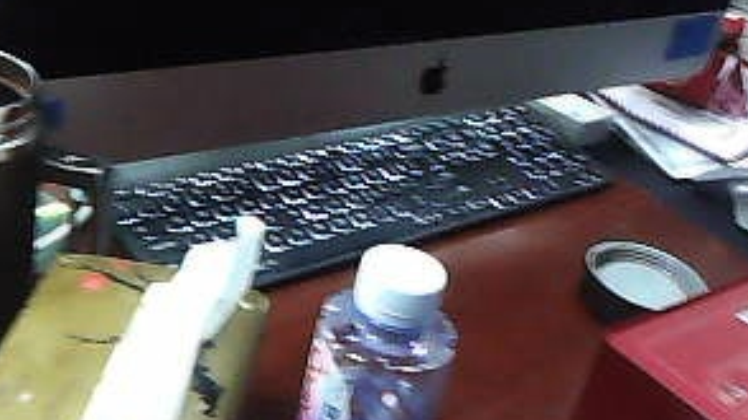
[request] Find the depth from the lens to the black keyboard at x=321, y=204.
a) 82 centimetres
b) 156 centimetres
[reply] a
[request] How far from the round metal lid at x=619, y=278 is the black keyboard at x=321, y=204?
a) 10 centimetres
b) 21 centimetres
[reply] b
